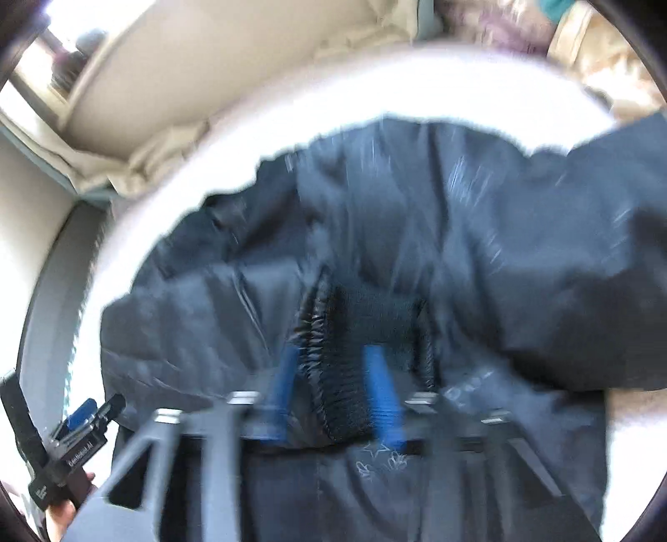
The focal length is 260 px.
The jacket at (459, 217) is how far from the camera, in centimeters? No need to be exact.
about 13 cm

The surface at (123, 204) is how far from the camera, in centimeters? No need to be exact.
about 73 cm

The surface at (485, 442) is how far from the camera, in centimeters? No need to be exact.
about 5 cm

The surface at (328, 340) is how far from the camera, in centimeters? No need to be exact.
about 12 cm

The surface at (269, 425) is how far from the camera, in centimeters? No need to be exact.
about 6 cm

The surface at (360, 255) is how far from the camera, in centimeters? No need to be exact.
about 16 cm

